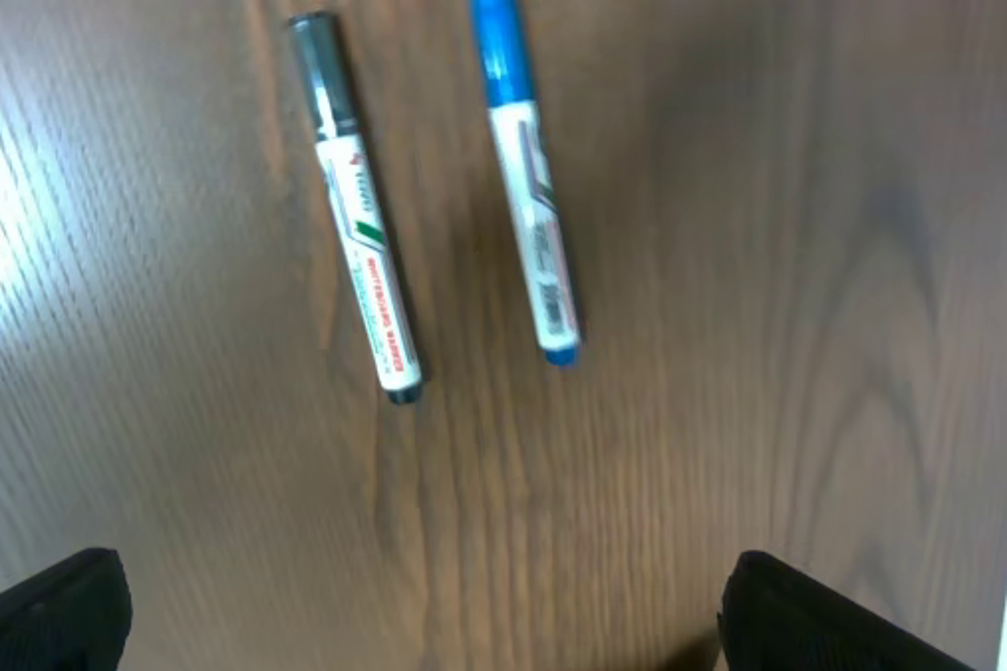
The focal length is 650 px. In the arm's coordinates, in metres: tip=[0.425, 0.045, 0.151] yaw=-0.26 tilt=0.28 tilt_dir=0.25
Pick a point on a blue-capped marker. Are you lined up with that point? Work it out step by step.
Blue-capped marker: at (497, 28)
Going straight down, the gripper lands at: (313, 316)
Error right in the picture ~ 0.064 m
Error up in the picture ~ 0.100 m
Picture right, in the arm's axes = (cos(yaw), sin(yaw)) = (cos(-0.26), sin(-0.26)) = (0.966, -0.257)
Picture up, in the arm's axes = (-sin(yaw), cos(yaw)) = (0.257, 0.966)
Move = error right * picture right + error up * picture up = 0.064 * (0.966, -0.257) + 0.100 * (0.257, 0.966) = (0.088, 0.080) m
Goal = tip + move = (0.425, 0.045) + (0.088, 0.080) = (0.513, 0.125) m
Length of the move = sqrt(0.088**2 + 0.080**2) = 0.119 m
Lined up (within 0.02 m)? 0.119 >= 0.02, so no
